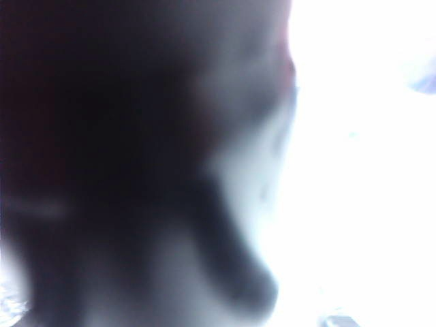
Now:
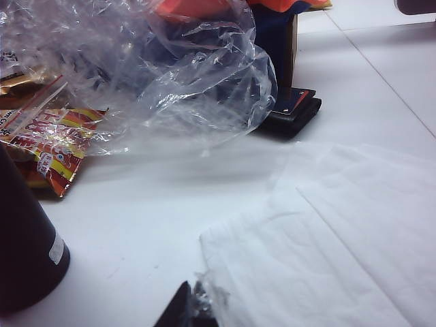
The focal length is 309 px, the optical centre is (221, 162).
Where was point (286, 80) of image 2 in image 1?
out of view
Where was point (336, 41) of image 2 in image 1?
out of view
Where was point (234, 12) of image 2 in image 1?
out of view
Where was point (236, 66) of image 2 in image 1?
out of view
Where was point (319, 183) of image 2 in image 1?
out of view
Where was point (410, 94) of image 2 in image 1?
out of view
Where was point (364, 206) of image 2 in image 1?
out of view
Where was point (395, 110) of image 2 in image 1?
out of view
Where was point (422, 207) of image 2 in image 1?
out of view
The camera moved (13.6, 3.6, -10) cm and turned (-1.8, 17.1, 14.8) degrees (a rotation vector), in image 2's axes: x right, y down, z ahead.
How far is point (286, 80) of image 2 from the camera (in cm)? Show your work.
Match in image 1: out of view, so can't triangulate
Depth by eye ≈ 46.1 cm
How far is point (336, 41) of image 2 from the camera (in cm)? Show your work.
Match in image 1: out of view, so can't triangulate
Depth by eye ≈ 60.3 cm
